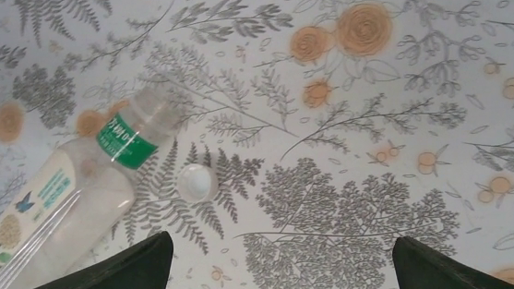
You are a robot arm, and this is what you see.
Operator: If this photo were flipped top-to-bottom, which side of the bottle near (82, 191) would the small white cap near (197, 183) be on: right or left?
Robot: right
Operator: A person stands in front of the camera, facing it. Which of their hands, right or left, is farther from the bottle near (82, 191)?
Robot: left
